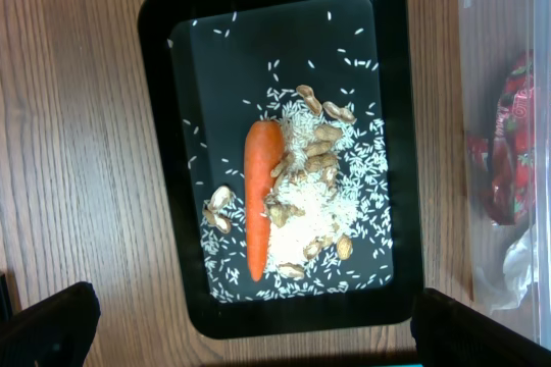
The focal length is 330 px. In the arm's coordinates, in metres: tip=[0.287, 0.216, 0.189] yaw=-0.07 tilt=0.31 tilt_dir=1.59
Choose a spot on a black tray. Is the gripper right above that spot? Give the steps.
Black tray: pixel (379, 306)
Spot straight below the gripper: (261, 197)
Error right in the image: about 0.106 m
Error up in the image: about -0.101 m
Image right, in the arm's axes = (cos(yaw), sin(yaw)) = (cos(-0.07), sin(-0.07)) = (0.998, -0.070)
Image up, in the arm's axes = (-sin(yaw), cos(yaw)) = (0.070, 0.998)
Move = error right * image right + error up * image up = 0.106 * (0.998, -0.070) + (-0.101) * (0.070, 0.998) = (0.099, -0.108) m
Target = tip + move = (0.287, 0.216) + (0.099, -0.108) = (0.386, 0.108) m
Length of the move = sqrt(0.099^2 + (-0.108)^2) = 0.147 m
Lined up (within 0.02 m)? 0.147 >= 0.02, so no
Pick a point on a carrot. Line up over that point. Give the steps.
Carrot: pixel (265, 141)
Spot straight below the gripper: (261, 197)
Error right in the image: about 0.003 m
Error up in the image: about 0.044 m
Image right, in the arm's axes = (cos(yaw), sin(yaw)) = (cos(-0.07), sin(-0.07)) = (0.998, -0.070)
Image up, in the arm's axes = (-sin(yaw), cos(yaw)) = (0.070, 0.998)
Move = error right * image right + error up * image up = 0.003 * (0.998, -0.070) + 0.044 * (0.070, 0.998) = (0.006, 0.044) m
Target = tip + move = (0.287, 0.216) + (0.006, 0.044) = (0.293, 0.260) m
Length of the move = sqrt(0.006^2 + 0.044^2) = 0.044 m
Lined up before the move (within 0.02 m)? 0.044 >= 0.02, so no
